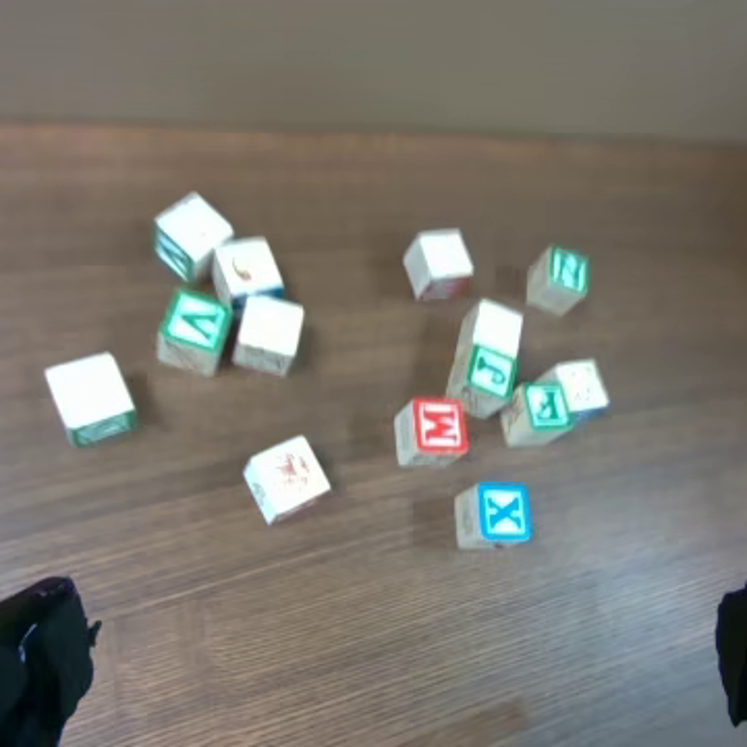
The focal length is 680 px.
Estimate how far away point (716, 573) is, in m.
0.430
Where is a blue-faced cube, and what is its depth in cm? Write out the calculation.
Pixel: (492, 511)
Edges: (455, 517), (529, 511)
Size in the image = √((529 − 455)² + (517 − 511)²) = 74 px
Physical size ≈ 4.1 cm
Distance from the camera = focal length × physical size / size in the image = 680 × 4.1 / 74 = 37.7 cm
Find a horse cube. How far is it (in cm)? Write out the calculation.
Pixel: (88, 386)
Edges: (77, 359), (106, 437)
Size in the image = √((106 − 77)² + (437 − 359)²) = 83 px
Physical size ≈ 3.9 cm
Distance from the camera = focal length × physical size / size in the image = 680 × 3.9 / 83 = 32.0 cm
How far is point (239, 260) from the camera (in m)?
0.366
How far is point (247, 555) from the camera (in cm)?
33.6
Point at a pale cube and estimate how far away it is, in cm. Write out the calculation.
Pixel: (285, 476)
Edges: (253, 494), (316, 463)
Size in the image = √((316 − 253)² + (494 − 463)²) = 70 px
Physical size ≈ 3.4 cm
Distance from the camera = focal length × physical size / size in the image = 680 × 3.4 / 70 = 33.0 cm
